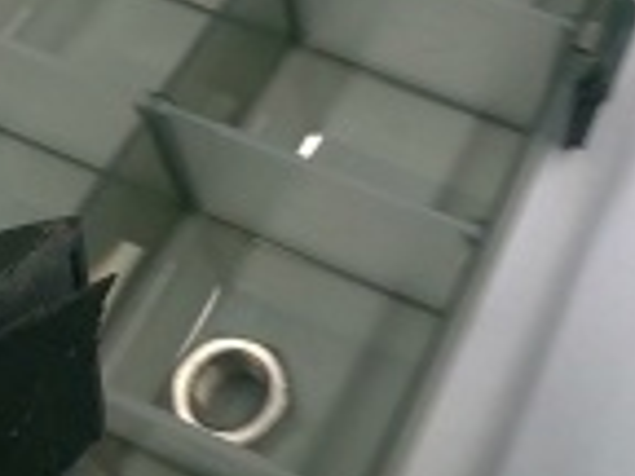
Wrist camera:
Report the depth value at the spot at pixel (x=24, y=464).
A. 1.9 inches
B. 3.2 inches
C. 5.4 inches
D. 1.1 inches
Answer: B. 3.2 inches
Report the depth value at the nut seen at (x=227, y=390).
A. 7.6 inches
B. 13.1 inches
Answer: A. 7.6 inches
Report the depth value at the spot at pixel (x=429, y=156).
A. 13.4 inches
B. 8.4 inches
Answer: B. 8.4 inches
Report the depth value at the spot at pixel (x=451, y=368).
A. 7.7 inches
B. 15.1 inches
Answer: A. 7.7 inches
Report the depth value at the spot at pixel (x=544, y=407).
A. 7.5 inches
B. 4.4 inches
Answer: A. 7.5 inches
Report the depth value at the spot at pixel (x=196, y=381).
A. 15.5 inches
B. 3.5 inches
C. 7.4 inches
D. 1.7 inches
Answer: C. 7.4 inches
